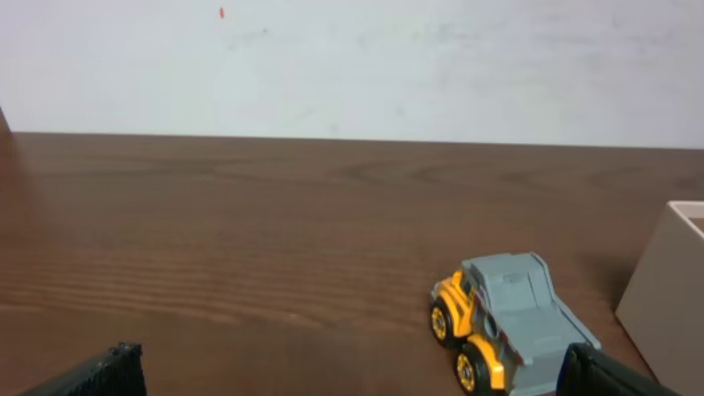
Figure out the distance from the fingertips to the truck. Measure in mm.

Approximately 176 millimeters

